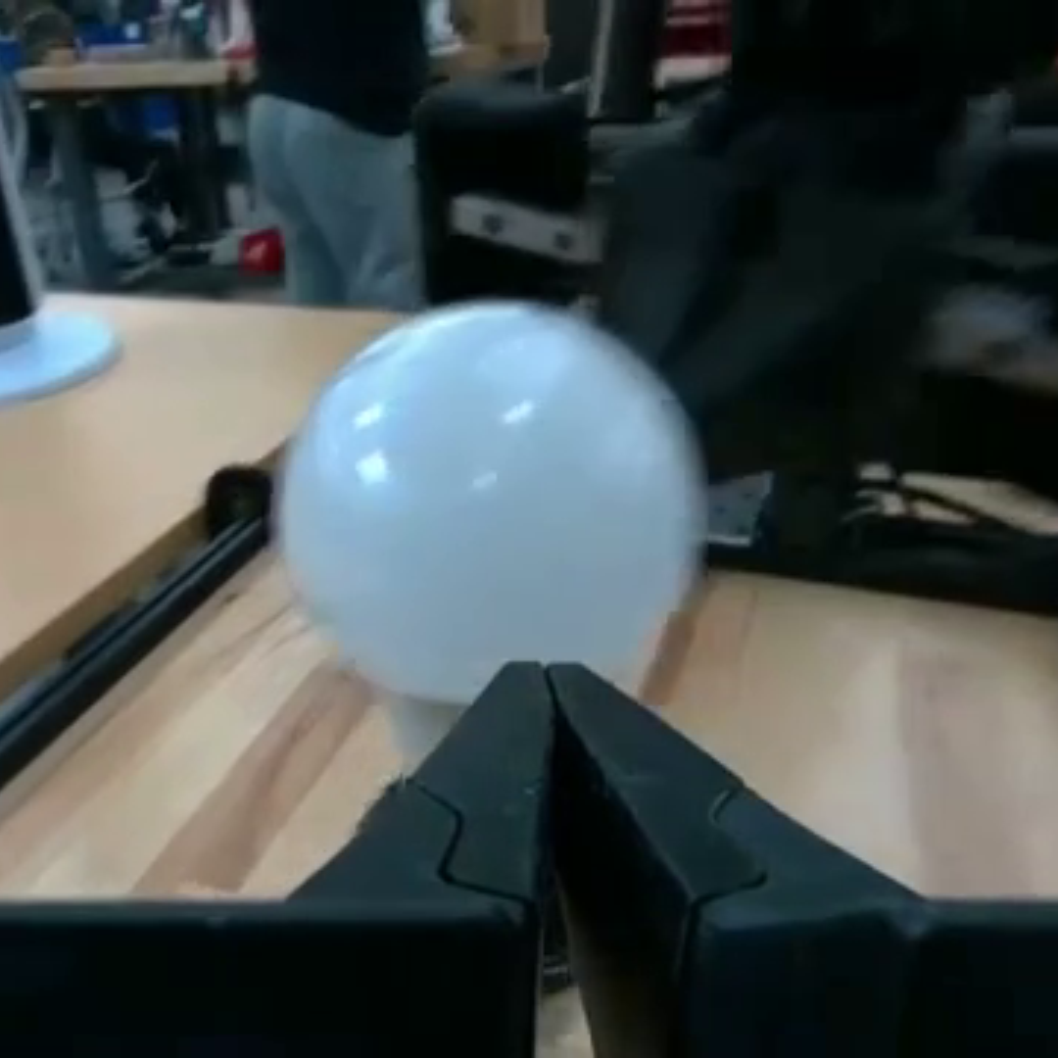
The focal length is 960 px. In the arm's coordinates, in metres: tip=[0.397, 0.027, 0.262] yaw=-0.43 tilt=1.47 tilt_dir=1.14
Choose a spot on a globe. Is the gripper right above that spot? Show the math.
Globe: at (486, 506)
Where the gripper would land: below the picture
Gap right in the picture ≈ -0.007 m
Gap up in the picture ≈ 0.010 m
Picture right, in the arm's axes = (cos(yaw), sin(yaw)) = (cos(-0.43), sin(-0.43)) = (0.909, -0.417)
Picture up, in the arm's axes = (-sin(yaw), cos(yaw)) = (0.417, 0.909)
Move = gap right × picture right + gap up × picture up = -0.007 × (0.909, -0.417) + 0.010 × (0.417, 0.909) = (-0.002, 0.012) m
New position = tip + move = (0.397, 0.027) + (-0.002, 0.012) = (0.395, 0.039) m
Length of the move = √((-0.002)² + 0.012²) = 0.012 m
Lined up (within 0.02 m)? 0.012 < 0.02, so yes
